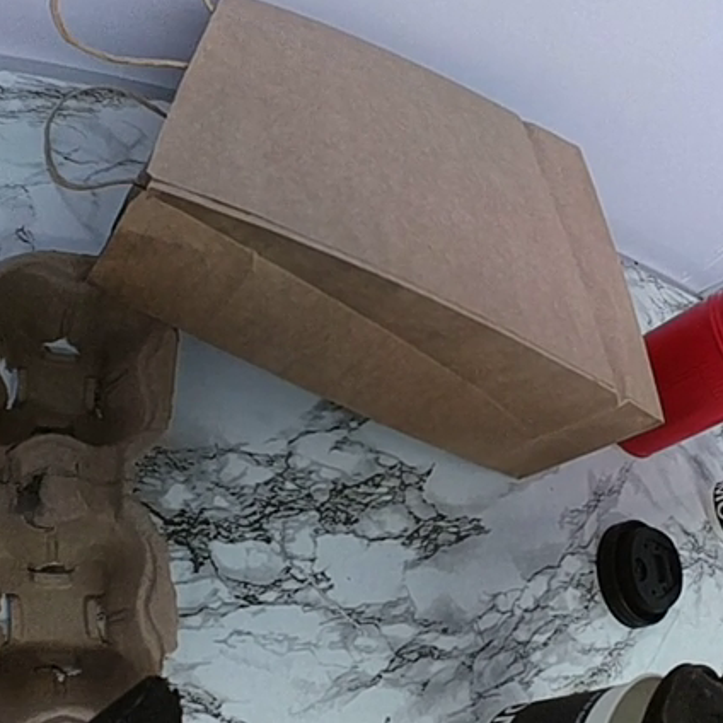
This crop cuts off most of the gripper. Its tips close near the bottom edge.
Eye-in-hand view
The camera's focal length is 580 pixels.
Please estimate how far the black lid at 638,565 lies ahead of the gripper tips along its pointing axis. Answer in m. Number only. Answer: 0.273
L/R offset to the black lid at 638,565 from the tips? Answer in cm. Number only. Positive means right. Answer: 17.5
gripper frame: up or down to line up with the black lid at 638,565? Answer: down
